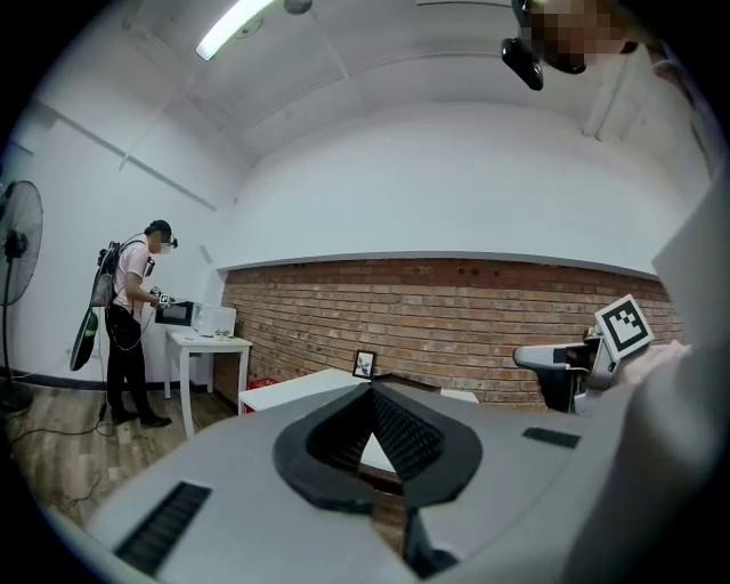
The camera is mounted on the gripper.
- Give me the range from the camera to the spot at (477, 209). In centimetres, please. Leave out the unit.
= 75.9
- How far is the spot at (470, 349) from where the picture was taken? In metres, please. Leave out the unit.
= 0.760
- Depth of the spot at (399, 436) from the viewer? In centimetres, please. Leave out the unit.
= 7.4
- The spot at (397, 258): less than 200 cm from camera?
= Yes.
